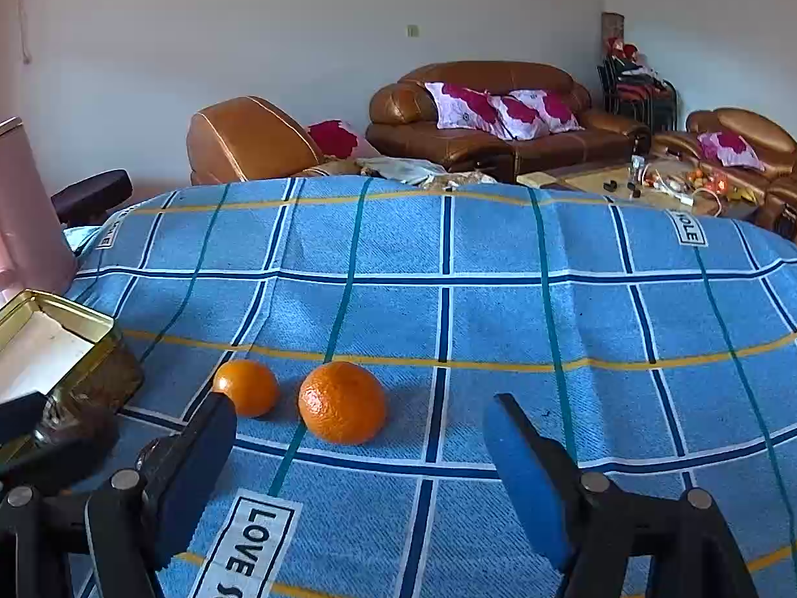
Q1. Pulled directly away from the camera, would the smaller orange at column 246, row 386 lead the way ahead of the dark fruit at column 83, row 424?
A1. yes

Q2. Sorting items by how far they are from the camera, closest first, does the dark fruit at column 83, row 424 come after the smaller orange at column 246, row 386?
A2. no

Q3. After the wrist spins the camera half a turn around its viewing axis, where would the dark fruit at column 83, row 424 be relative to the larger orange at column 342, row 401: right or left?
A3. right

Q4. If the camera pans steadily, which direction, right or left, makes the dark fruit at column 83, row 424 drop out of view soonest?
A4. right

